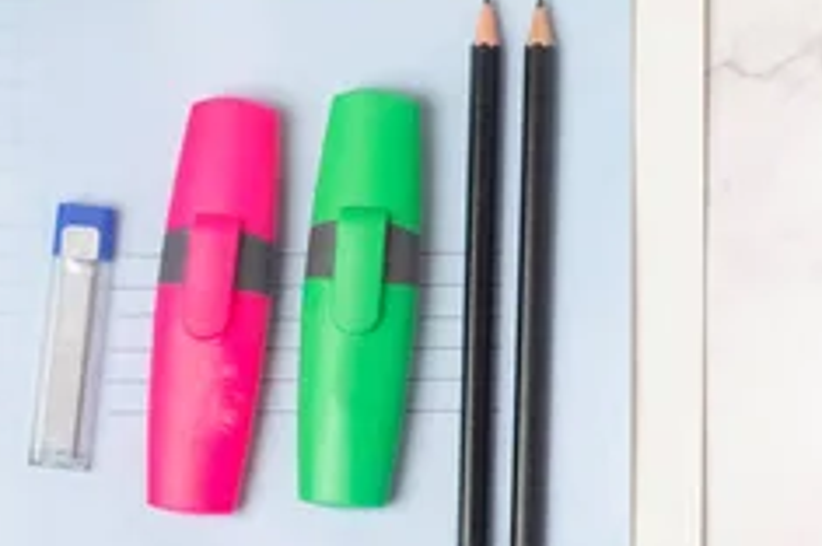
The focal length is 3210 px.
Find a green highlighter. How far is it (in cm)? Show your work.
Location: (362, 299)
Edges: (341, 505), (376, 89)
Span in pixels = √((376 − 341)² + (505 − 89)²) = 417 px
Real span ≈ 10.6 cm
Depth = focal length × real span ÷ span in pixels = 3210 × 10.6 ÷ 417 = 81.6 cm
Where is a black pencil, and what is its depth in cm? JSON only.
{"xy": [480, 351], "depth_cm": 82.1}
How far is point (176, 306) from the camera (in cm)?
81.5
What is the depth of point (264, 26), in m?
0.837
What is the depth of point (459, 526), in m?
0.821
